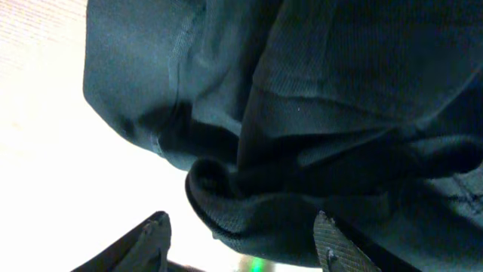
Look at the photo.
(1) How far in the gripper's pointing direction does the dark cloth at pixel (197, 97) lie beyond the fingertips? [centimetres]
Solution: About 8.4 centimetres.
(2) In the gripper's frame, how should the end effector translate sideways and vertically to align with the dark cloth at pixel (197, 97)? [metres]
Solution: 0.029 metres left, 0.024 metres up.
